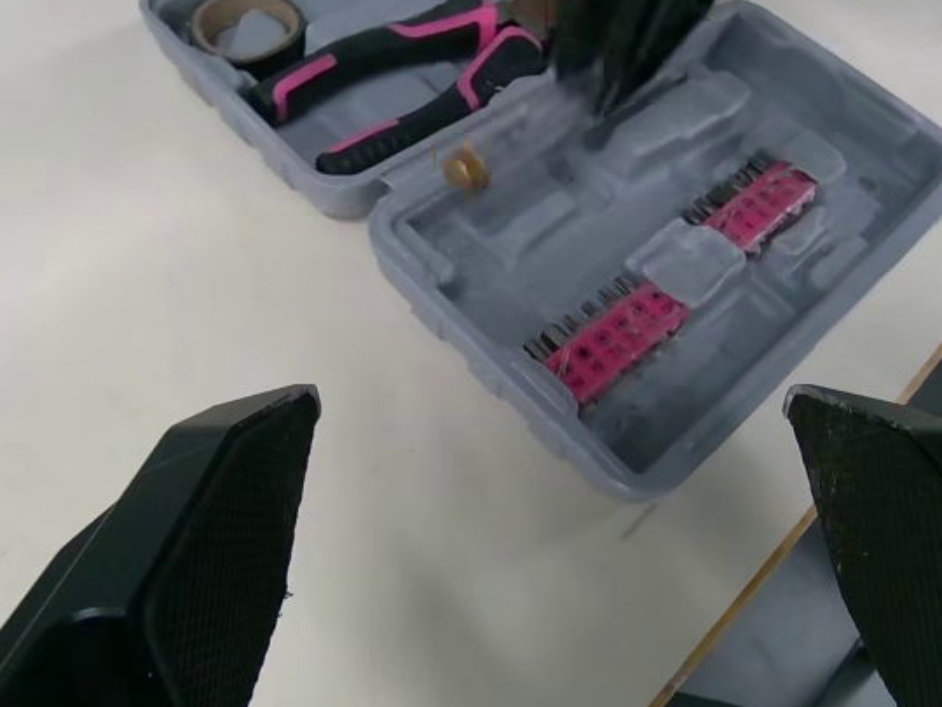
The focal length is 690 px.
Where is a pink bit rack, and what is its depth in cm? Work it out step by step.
Pixel: (658, 297)
Endpoints: (596, 314), (637, 362)
Size in the image = sqrt((637 - 596)^2 + (362 - 314)^2) = 63 px
True size ≈ 1.9 cm
Depth = focal length * true size / size in the image = 690 * 1.9 / 63 = 20.8 cm
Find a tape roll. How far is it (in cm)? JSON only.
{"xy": [236, 21], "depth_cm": 25.4}
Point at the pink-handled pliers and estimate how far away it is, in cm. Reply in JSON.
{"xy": [367, 53], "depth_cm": 24.4}
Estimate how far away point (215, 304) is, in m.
0.201
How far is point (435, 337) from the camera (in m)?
0.203
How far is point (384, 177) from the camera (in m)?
0.216
